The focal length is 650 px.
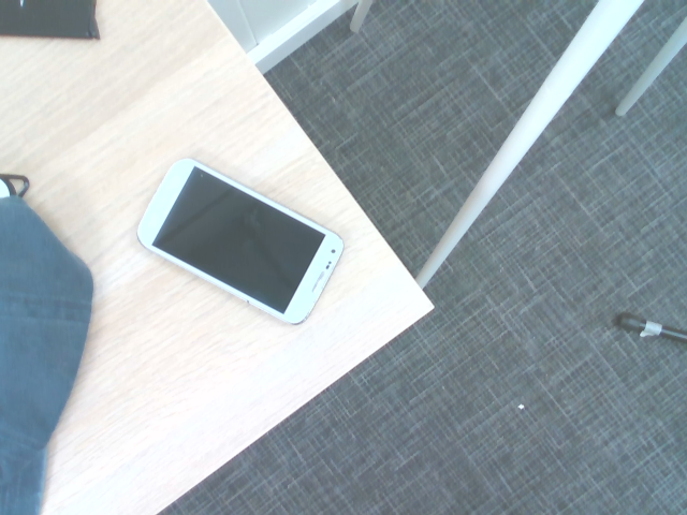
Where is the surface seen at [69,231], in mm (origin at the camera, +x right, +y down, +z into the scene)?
(-182, -13, 432)

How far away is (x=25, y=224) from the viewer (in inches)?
15.42

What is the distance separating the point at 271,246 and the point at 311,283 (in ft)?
0.118

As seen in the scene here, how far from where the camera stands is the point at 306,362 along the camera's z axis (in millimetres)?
421

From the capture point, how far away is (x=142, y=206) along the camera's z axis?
0.431 meters

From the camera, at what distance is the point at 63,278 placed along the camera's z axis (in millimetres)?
404

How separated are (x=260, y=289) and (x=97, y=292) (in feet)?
0.356

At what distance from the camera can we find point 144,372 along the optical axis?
425 millimetres

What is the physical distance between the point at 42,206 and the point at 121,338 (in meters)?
0.103

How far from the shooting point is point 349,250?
0.425 meters

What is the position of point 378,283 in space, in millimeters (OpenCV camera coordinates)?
(22, 21, 424)

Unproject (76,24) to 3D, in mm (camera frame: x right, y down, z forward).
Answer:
(-180, -153, 440)

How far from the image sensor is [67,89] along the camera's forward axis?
44.1 centimetres

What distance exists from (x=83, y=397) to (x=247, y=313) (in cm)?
11.9

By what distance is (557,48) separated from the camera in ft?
4.169

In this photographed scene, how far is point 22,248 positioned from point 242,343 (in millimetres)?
142

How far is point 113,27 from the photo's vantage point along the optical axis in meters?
0.445

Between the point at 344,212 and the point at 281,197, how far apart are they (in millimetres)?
42
